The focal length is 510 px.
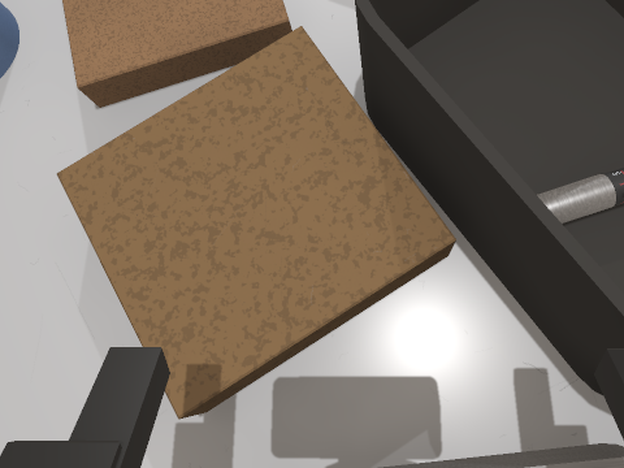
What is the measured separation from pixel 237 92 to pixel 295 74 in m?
0.025

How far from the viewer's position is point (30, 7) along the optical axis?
0.282 m

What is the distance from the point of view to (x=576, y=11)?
0.232 meters

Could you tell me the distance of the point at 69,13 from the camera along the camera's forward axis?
0.825 ft

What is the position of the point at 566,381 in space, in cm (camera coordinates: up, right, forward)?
(-5.8, 10.0, 19.6)

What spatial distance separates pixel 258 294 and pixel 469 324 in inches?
3.43

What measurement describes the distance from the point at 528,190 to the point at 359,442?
0.120m

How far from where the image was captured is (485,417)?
0.649 feet

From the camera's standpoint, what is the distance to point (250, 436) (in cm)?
21.0

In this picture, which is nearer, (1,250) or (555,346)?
(555,346)

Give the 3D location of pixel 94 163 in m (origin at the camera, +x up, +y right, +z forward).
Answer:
(0.029, -0.089, 0.217)

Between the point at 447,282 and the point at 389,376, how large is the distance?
4.6 cm

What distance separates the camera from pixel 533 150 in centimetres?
21.8

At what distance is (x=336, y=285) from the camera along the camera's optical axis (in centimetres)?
18.9

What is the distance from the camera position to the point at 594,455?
17.0 centimetres

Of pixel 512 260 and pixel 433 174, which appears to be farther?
pixel 433 174
